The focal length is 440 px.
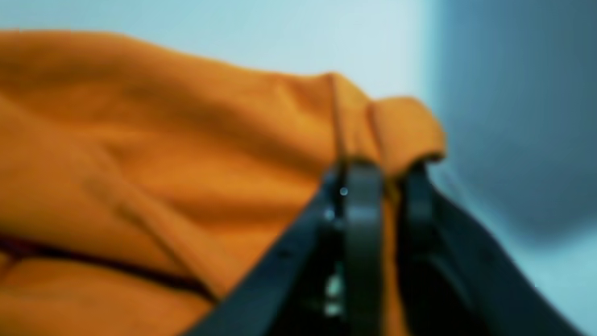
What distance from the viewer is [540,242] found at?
116 mm

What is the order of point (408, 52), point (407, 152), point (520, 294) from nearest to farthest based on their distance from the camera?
1. point (520, 294)
2. point (407, 152)
3. point (408, 52)

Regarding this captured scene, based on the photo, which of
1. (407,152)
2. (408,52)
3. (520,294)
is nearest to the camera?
(520,294)

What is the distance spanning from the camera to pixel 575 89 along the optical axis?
12.1 centimetres

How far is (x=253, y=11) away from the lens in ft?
0.554

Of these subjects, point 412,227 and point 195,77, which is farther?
point 195,77

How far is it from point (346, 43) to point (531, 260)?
9.2cm

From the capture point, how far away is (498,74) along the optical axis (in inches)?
5.15

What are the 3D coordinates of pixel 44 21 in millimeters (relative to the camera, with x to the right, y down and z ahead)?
(-98, -57, 204)

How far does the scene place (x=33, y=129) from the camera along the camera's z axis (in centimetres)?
14.8

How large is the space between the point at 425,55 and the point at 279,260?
9.1cm

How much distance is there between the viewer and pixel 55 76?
15.2 cm

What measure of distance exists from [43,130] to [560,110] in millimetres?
153

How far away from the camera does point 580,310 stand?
0.108 meters

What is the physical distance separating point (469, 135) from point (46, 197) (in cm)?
12.4

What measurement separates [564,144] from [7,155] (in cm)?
16.2

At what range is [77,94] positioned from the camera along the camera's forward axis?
151mm

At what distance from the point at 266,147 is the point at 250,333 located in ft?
0.236

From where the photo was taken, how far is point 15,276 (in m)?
0.145

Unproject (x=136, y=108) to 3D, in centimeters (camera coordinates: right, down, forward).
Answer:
(-4.6, -1.7, 14.5)

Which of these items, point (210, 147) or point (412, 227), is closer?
point (412, 227)

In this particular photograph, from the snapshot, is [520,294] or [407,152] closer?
[520,294]

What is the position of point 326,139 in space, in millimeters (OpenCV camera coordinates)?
(8, -7, 121)
